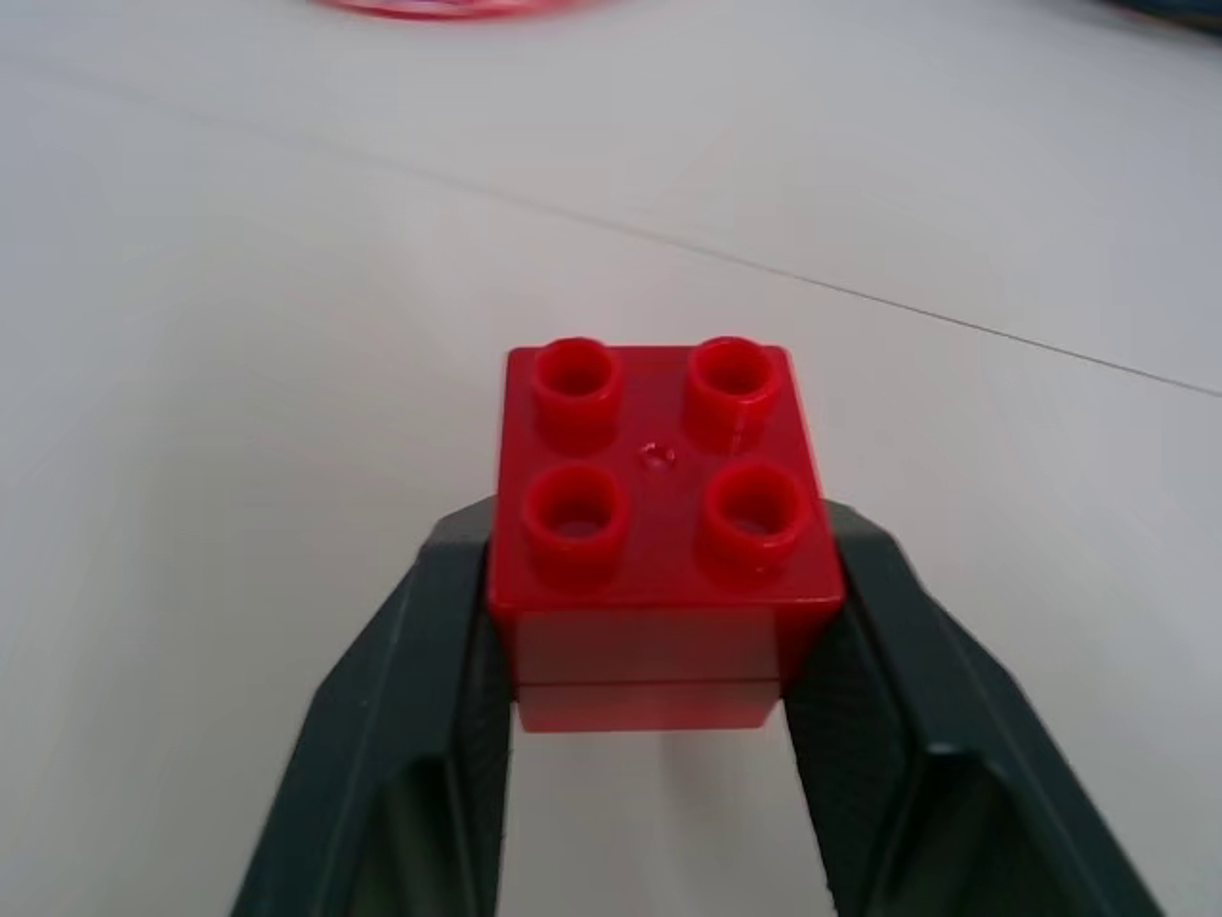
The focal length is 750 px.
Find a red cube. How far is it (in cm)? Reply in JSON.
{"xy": [661, 518], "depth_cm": 7.1}
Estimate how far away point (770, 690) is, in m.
0.080
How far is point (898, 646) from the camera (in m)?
0.061
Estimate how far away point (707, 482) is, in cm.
6.9
